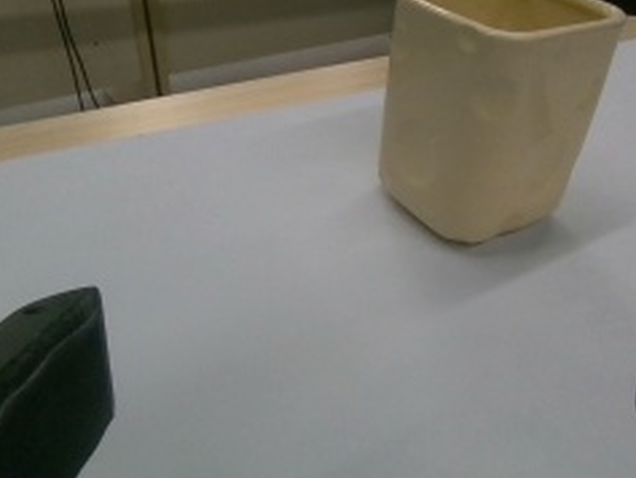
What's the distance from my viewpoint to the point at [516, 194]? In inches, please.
Depth: 11.0 inches.
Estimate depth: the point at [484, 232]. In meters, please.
The depth is 0.287 meters.
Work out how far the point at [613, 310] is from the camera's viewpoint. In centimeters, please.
26.4 centimeters from the camera.
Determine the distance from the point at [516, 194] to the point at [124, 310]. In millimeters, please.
Just about 190 millimeters.
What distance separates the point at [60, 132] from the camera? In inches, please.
Looks like 16.8 inches.
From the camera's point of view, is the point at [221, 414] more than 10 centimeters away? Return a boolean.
true
